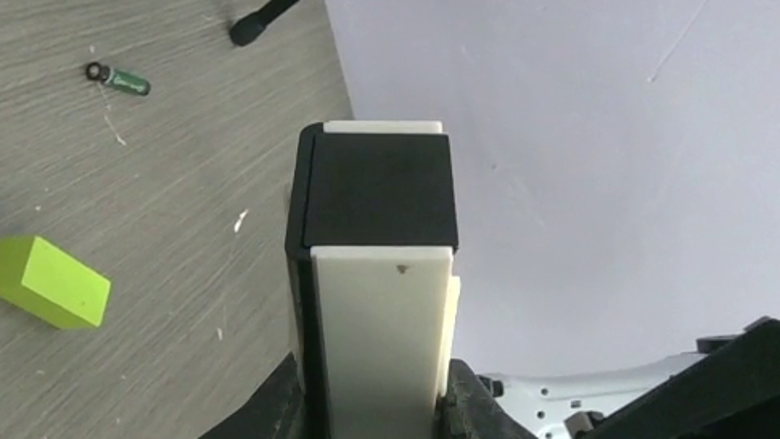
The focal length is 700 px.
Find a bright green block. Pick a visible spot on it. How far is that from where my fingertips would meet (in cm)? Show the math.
Where the fingertips would meet: pixel (369, 364), depth ≈ 14.9 cm
Bright green block: pixel (36, 277), depth ≈ 30.3 cm
Ahead = object depth − fingertip depth = 30.3 − 14.9 = 15.4 cm
Right of the fingertips ≈ -14.9 cm
Down from the fingertips ≈ -1.9 cm
Total distance = √(ahead² + right² + down²) = √(15.4² + (-14.9)² + (-1.9)²) = 21.5 cm
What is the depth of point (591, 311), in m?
0.838
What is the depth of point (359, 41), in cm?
74.4
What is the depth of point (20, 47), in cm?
33.7
